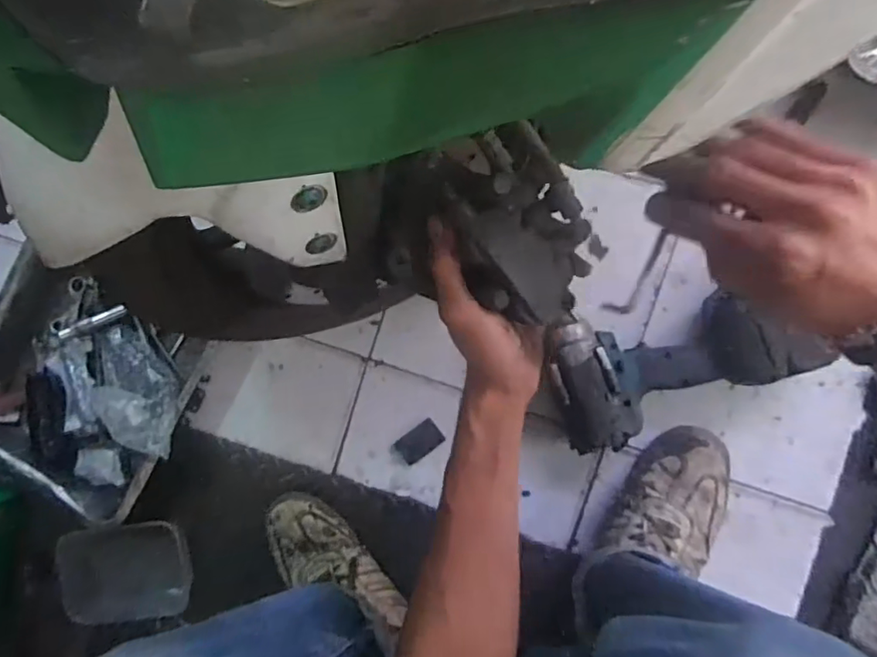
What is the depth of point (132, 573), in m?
0.718
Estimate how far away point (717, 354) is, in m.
0.587
